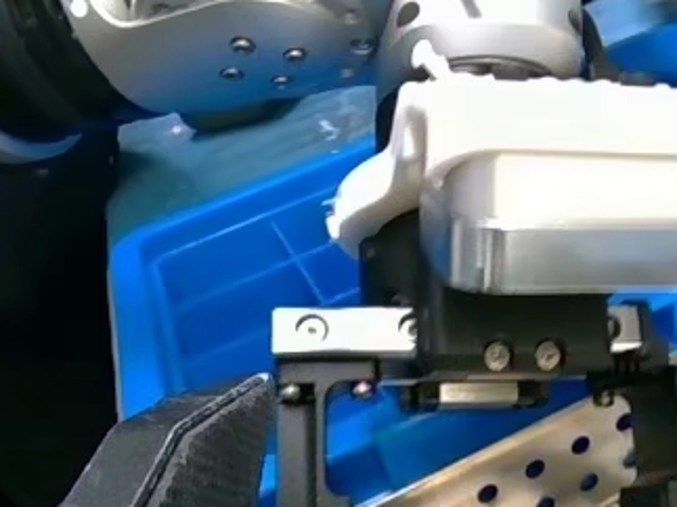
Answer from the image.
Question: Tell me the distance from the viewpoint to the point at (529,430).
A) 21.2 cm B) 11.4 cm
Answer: A

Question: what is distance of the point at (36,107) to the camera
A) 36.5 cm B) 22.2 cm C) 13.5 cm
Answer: B

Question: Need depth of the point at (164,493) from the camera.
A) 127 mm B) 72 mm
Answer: B

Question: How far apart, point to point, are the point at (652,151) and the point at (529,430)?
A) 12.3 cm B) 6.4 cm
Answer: A

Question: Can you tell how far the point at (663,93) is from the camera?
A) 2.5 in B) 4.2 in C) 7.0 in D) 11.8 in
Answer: B

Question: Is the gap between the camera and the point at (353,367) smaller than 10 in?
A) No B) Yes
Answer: B

